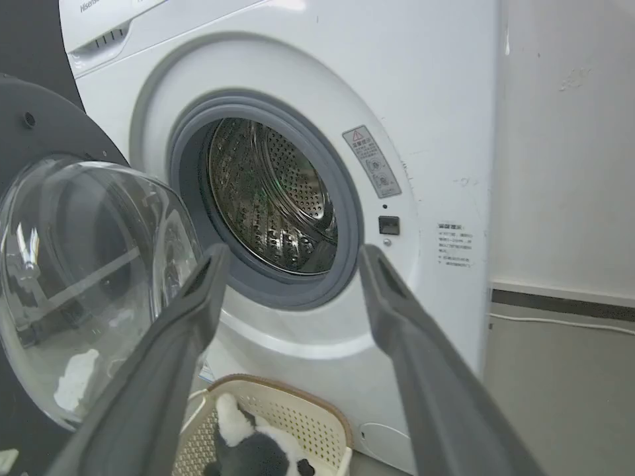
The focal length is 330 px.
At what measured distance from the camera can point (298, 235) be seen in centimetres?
82.1

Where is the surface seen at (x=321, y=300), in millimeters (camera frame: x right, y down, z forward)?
(4, 90, 473)

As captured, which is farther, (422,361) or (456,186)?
(456,186)

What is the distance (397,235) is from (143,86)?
0.399 meters

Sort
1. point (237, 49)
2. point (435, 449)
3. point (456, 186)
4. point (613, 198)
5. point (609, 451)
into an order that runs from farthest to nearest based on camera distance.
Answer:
point (613, 198)
point (609, 451)
point (237, 49)
point (456, 186)
point (435, 449)

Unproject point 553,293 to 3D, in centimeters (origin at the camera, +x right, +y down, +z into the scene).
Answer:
(57.2, 13.4, 83.3)

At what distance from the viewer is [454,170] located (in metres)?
0.292

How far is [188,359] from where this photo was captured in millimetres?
75

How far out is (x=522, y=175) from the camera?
2.458 feet

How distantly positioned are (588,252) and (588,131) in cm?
26.9

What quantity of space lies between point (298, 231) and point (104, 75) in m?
0.516

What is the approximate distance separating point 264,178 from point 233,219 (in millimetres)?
126

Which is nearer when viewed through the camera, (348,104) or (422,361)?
(422,361)

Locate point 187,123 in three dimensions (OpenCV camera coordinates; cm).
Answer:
(-18.4, -16.3, 43.9)

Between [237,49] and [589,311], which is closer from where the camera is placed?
[237,49]

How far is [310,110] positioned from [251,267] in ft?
1.102

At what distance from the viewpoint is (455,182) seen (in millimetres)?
296

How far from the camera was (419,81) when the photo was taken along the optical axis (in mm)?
272

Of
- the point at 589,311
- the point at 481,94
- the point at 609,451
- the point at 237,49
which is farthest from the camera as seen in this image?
the point at 589,311

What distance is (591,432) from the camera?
59.5 cm

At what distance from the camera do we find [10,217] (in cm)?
23.1

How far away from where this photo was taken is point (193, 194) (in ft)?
1.783

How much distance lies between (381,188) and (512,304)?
740 millimetres
